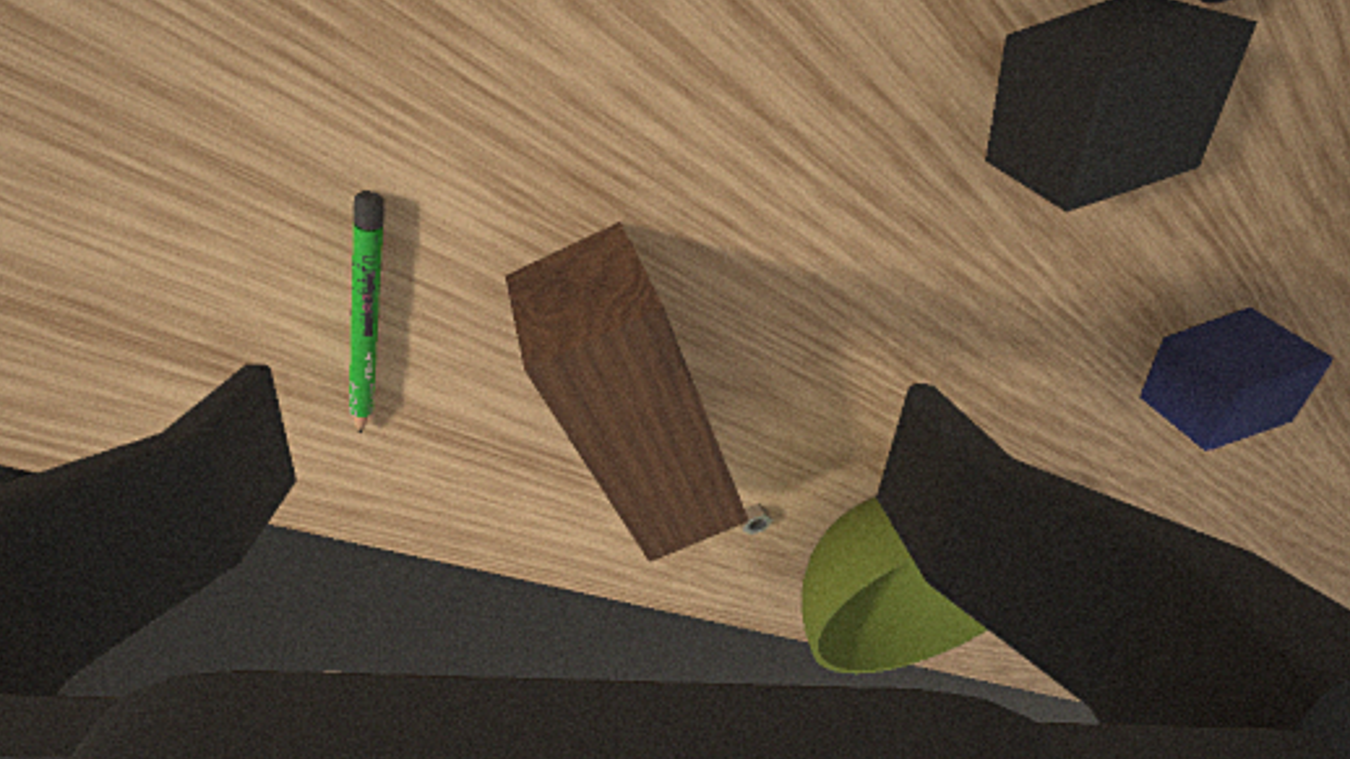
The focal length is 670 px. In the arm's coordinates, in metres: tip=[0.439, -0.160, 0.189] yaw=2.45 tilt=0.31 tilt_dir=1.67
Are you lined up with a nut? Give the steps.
Nut: pixel (757, 520)
Going straight down, the gripper lands at: (511, 163)
Gap right in the image ≈ 0.106 m
Gap up in the image ≈ -0.176 m
Image right, in the arm's axes = (cos(yaw), sin(yaw)) = (cos(2.45), sin(2.45)) = (-0.770, 0.638)
Image up, in the arm's axes = (-sin(yaw), cos(yaw)) = (-0.638, -0.770)
Move = gap right · image right + gap up · image up = 0.106 · (-0.770, 0.638) + (-0.176) · (-0.638, -0.770) = (0.031, 0.203) m
Goal = tip + move = (0.439, -0.160) + (0.031, 0.203) = (0.470, 0.043) m
Distance to move = √(0.031² + 0.203²) = 0.205 m
Lined up (within 0.02 m)? 0.205 ≥ 0.02, so no
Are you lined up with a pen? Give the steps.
Pen: pixel (366, 303)
Going straight down, the gripper lands at: (511, 163)
Gap right in the image ≈ -0.045 m
Gap up in the image ≈ -0.036 m
Image right, in the arm's axes = (cos(yaw), sin(yaw)) = (cos(2.45), sin(2.45)) = (-0.770, 0.638)
Image up, in the arm's axes = (-sin(yaw), cos(yaw)) = (-0.638, -0.770)
Move = gap right · image right + gap up · image up = -0.045 · (-0.770, 0.638) + (-0.036) · (-0.638, -0.770) = (0.058, -0.001) m
Goal = tip + move = (0.439, -0.160) + (0.058, -0.001) = (0.497, -0.161) m
Distance to move = √(0.058² + (-0.001)²) = 0.058 m
Lined up (within 0.02 m)? 0.058 ≥ 0.02, so no
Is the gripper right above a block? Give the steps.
Block: pixel (624, 392)
Going straight down, the gripper lands at: (511, 163)
Gap right in the image ≈ 0.023 m
Gap up in the image ≈ -0.046 m
Image right, in the arm's axes = (cos(yaw), sin(yaw)) = (cos(2.45), sin(2.45)) = (-0.770, 0.638)
Image up, in the arm's axes = (-sin(yaw), cos(yaw)) = (-0.638, -0.770)
Move = gap right · image right + gap up · image up = 0.023 · (-0.770, 0.638) + (-0.046) · (-0.638, -0.770) = (0.012, 0.050) m
Goal = tip + move = (0.439, -0.160) + (0.012, 0.050) = (0.451, -0.110) m
Distance to move = √(0.012² + 0.050²) = 0.051 m
Lined up (within 0.02 m)? 0.051 ≥ 0.02, so no
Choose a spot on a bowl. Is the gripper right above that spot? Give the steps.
Bowl: pixel (884, 609)
Going straight down, the gripper lands at: (511, 163)
Gap right in the image ≈ 0.183 m
Gap up in the image ≈ -0.243 m
Image right, in the arm's axes = (cos(yaw), sin(yaw)) = (cos(2.45), sin(2.45)) = (-0.770, 0.638)
Image up, in the arm's axes = (-sin(yaw), cos(yaw)) = (-0.638, -0.770)
Move = gap right · image right + gap up · image up = 0.183 · (-0.770, 0.638) + (-0.243) · (-0.638, -0.770) = (0.014, 0.304) m
Goal = tip + move = (0.439, -0.160) + (0.014, 0.304) = (0.453, 0.144) m
Distance to move = √(0.014² + 0.304²) = 0.304 m
Lined up (within 0.02 m)? 0.304 ≥ 0.02, so no
